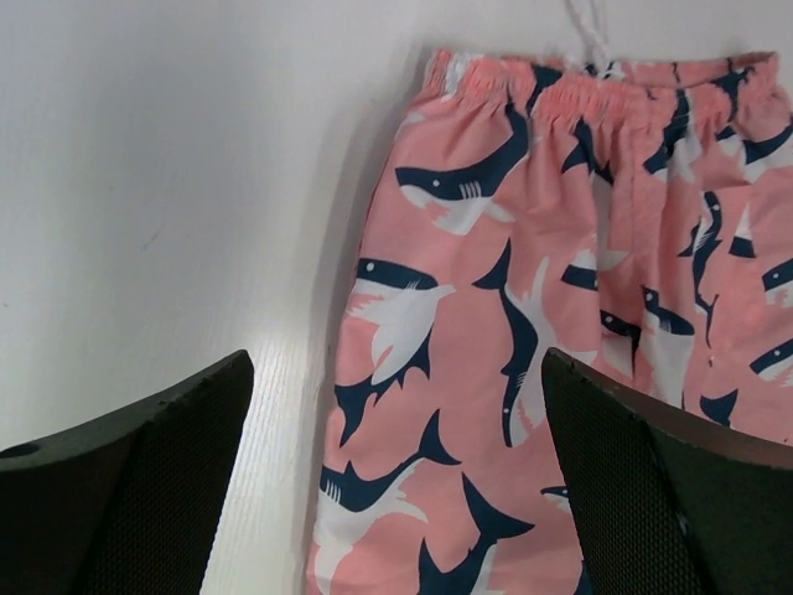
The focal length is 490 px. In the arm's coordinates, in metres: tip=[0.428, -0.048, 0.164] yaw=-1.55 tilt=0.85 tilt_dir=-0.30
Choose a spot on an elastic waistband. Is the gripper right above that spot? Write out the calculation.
Elastic waistband: pixel (642, 93)
Where the gripper would land: (310, 311)
Offset right in the picture ≈ 0.222 m
Offset up in the picture ≈ 0.140 m
Picture right, in the arm's axes = (cos(yaw), sin(yaw)) = (cos(-1.55), sin(-1.55)) = (0.021, -1.000)
Picture up, in the arm's axes = (-sin(yaw), cos(yaw)) = (1.000, 0.021)
Move = offset right × picture right + offset up × picture up = 0.222 × (0.021, -1.000) + 0.140 × (1.000, 0.021) = (0.145, -0.219) m
Target = tip + move = (0.428, -0.048) + (0.145, -0.219) = (0.573, -0.267) m
Distance to move = √(0.145² + (-0.219)²) = 0.263 m
Lined up (within 0.02 m)? 0.263 ≥ 0.02, so no
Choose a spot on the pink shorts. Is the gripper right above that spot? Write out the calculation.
Pink shorts: pixel (592, 216)
Where the gripper would land: (310, 311)
Offset right in the picture ≈ 0.175 m
Offset up in the picture ≈ 0.056 m
Picture right, in the arm's axes = (cos(yaw), sin(yaw)) = (cos(-1.55), sin(-1.55)) = (0.021, -1.000)
Picture up, in the arm's axes = (-sin(yaw), cos(yaw)) = (1.000, 0.021)
Move = offset right × picture right + offset up × picture up = 0.175 × (0.021, -1.000) + 0.056 × (1.000, 0.021) = (0.060, -0.174) m
Target = tip + move = (0.428, -0.048) + (0.060, -0.174) = (0.488, -0.222) m
Distance to move = √(0.060² + (-0.174)²) = 0.184 m
Lined up (within 0.02 m)? 0.184 ≥ 0.02, so no
